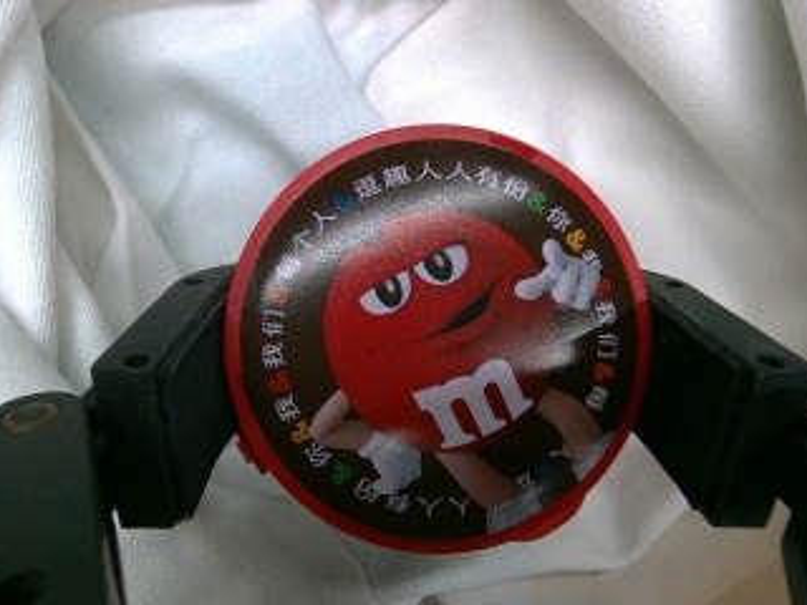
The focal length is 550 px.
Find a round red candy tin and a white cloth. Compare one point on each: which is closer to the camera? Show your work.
Round red candy tin: pixel (437, 346), depth: about 8.3 cm
White cloth: pixel (89, 132), depth: about 15.1 cm
Depths: 8.3 < 15.1
Answer: round red candy tin
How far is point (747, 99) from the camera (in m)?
0.129
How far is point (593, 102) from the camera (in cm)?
15.3
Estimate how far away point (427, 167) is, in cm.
8.2
